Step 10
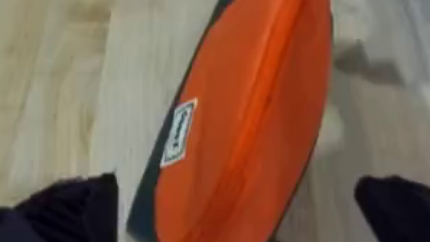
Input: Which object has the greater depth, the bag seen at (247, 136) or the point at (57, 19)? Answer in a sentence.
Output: Checking the bag seen at (247, 136) against the point at (57, 19), the farther from the camera turns out to be the point at (57, 19).
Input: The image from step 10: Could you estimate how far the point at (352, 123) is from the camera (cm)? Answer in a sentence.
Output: The range from the camera to the point at (352, 123) is 36 centimetres.
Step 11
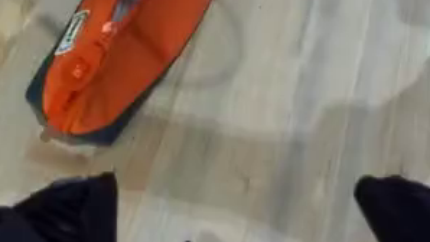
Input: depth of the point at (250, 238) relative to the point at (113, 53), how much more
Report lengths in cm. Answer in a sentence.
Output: Along the optical axis, the point at (250, 238) is offset behind the point at (113, 53) by 7 centimetres.
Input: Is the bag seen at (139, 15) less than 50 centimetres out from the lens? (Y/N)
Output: Y
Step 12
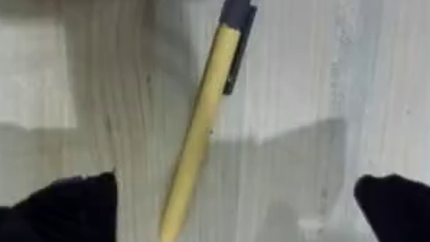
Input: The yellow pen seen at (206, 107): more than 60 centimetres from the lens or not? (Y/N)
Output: N
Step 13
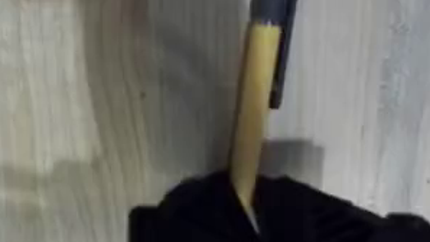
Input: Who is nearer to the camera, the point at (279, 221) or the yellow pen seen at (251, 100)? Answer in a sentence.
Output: In this photo, of the point at (279, 221) and the yellow pen seen at (251, 100), the one closer to the camera is the point at (279, 221).
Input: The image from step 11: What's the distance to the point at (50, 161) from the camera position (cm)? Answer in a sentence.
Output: From where the picture was taken, the point at (50, 161) is about 37 centimetres away.
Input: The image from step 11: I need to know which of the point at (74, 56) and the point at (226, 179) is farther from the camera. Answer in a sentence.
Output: As for the point at (74, 56) and the point at (226, 179), the farther away is the point at (226, 179).
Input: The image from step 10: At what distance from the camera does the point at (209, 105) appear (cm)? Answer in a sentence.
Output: In camera coordinates, the point at (209, 105) has a depth of 26 centimetres.
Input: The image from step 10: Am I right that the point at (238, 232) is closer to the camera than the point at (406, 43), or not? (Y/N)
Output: Y
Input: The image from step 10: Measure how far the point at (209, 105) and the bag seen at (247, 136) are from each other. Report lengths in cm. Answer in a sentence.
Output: The distance separating the point at (209, 105) and the bag seen at (247, 136) is roughly 4 centimetres.
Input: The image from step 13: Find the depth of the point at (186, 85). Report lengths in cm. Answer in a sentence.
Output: The point at (186, 85) sits 20 centimetres from the camera.
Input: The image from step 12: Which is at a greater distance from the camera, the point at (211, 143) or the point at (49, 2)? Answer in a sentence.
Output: Between the point at (211, 143) and the point at (49, 2), the more distant from the lens is the point at (211, 143).
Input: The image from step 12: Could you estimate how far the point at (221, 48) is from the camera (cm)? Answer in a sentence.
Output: Seen from the camera, the point at (221, 48) lies at a depth of 25 centimetres.
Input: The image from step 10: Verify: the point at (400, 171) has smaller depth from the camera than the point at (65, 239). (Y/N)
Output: N
